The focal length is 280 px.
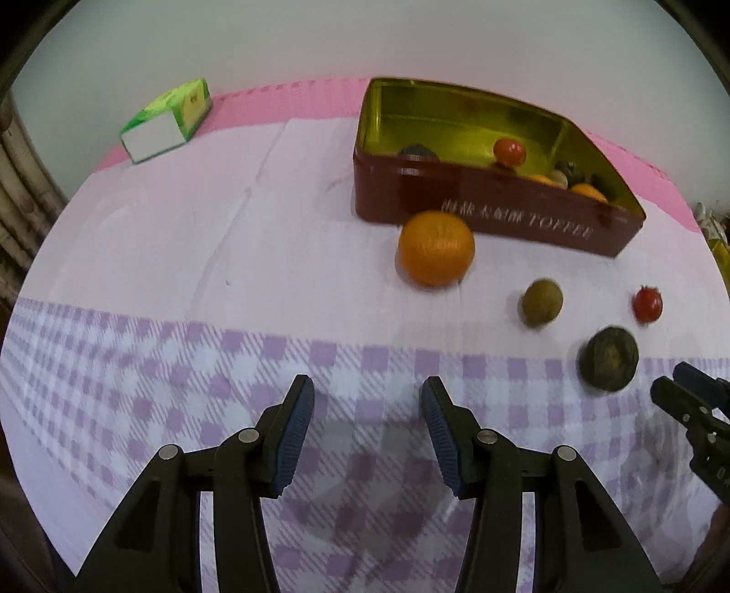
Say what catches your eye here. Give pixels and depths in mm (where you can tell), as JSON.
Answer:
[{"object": "little green-brown fruit", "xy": [541, 304], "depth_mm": 127}, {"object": "small tomato", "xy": [647, 304]}, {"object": "tin", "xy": [497, 219], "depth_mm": 156}, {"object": "orange", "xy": [436, 248], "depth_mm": 129}, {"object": "bench", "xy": [182, 256], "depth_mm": 162}, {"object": "dark round fruit", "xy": [609, 357]}]

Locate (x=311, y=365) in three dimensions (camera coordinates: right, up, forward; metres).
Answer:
(-0.025, -0.026, 0.129)

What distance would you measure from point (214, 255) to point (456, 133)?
0.253 meters

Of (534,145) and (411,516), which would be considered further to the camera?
(534,145)

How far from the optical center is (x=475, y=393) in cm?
12.3

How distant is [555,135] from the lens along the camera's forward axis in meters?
0.221

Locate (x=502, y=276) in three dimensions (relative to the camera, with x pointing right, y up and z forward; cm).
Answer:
(8.2, 2.0, 15.4)

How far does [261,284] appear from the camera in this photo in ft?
0.493

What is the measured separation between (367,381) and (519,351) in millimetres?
82

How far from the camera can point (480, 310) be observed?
5.65 inches

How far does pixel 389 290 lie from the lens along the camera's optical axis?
0.149 metres

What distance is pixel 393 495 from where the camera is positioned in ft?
0.335

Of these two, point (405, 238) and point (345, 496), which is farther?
point (405, 238)

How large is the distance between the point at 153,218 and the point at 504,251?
279 millimetres

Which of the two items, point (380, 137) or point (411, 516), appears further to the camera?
point (380, 137)

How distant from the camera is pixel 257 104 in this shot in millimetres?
284

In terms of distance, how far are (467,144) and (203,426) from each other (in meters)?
0.305

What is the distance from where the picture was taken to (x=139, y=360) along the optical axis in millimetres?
126
